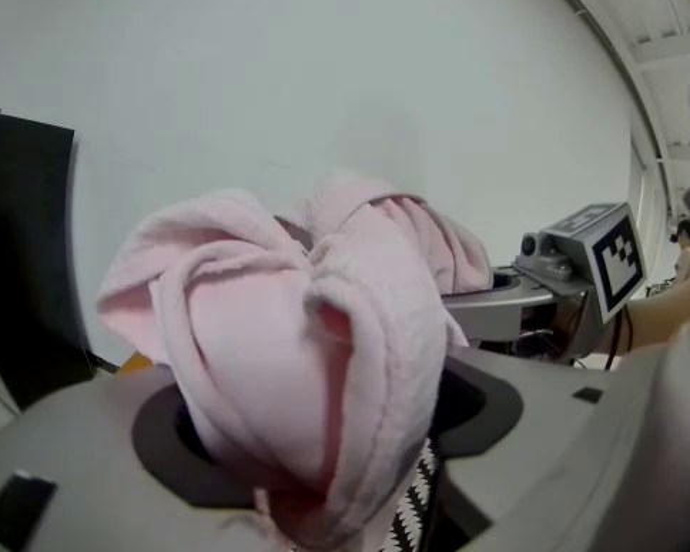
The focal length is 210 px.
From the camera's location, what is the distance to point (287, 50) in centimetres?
35.2

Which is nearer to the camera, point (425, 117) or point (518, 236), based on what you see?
point (425, 117)

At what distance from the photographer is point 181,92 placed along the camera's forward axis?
323 millimetres

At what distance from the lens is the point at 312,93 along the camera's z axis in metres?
0.410

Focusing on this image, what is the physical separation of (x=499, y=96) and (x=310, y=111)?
0.624 metres

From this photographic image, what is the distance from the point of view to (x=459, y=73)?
44.0 centimetres

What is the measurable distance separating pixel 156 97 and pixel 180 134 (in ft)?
0.447

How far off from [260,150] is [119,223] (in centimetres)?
45.6

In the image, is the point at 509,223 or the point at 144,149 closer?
the point at 144,149

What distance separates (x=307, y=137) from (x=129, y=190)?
0.504 metres

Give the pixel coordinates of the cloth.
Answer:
(298,364)

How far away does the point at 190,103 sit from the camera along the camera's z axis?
0.344 m

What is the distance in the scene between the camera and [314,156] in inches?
18.40

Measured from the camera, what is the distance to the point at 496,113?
0.497 metres

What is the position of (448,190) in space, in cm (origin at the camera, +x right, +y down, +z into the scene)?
(29.9, -23.4, 55.6)

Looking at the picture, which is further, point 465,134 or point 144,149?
point 465,134

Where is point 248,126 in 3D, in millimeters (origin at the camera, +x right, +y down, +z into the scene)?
(-228, -358, 406)

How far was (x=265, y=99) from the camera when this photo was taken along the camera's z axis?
0.391 meters
